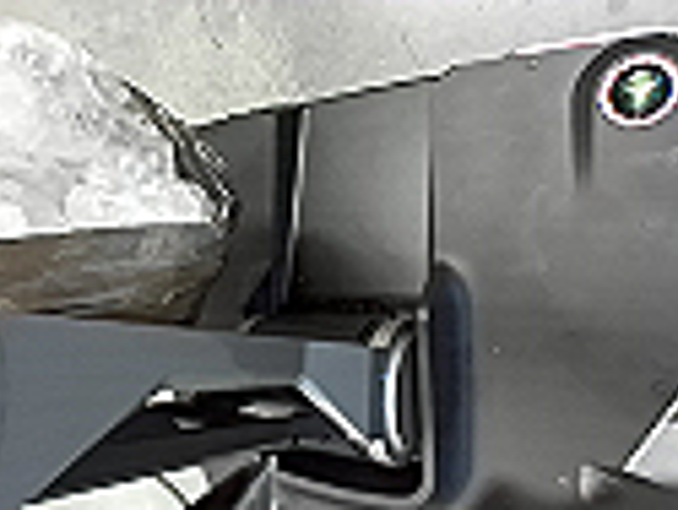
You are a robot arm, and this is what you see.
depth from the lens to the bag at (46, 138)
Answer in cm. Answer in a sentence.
Seen from the camera, the bag at (46, 138) lies at a depth of 30.5 centimetres.
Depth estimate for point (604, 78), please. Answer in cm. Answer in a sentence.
Measured from the camera, point (604, 78) is 38.0 centimetres away.
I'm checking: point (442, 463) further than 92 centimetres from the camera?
Nope
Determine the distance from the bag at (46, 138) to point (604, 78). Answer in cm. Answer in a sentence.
The distance from the bag at (46, 138) to point (604, 78) is 40.2 centimetres.
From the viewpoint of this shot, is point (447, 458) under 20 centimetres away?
Nope
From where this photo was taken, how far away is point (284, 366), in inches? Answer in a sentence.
The z-distance from the camera to point (284, 366) is 12.5 inches.
